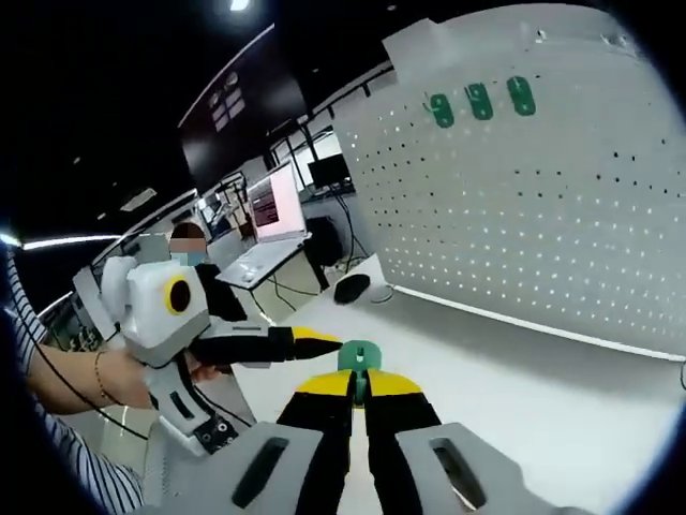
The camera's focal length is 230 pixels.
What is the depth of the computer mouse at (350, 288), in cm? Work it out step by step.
True span ≈ 9.7 cm
Edges: (333, 297), (369, 279)
Span in pixels = √((369 - 333)² + (297 - 279)²) = 40 px
Distance = focal length × true span / span in pixels = 230 × 9.7 / 40 = 55.8 cm
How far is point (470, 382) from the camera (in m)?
0.242
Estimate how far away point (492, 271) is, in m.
0.286
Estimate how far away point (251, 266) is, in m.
0.651
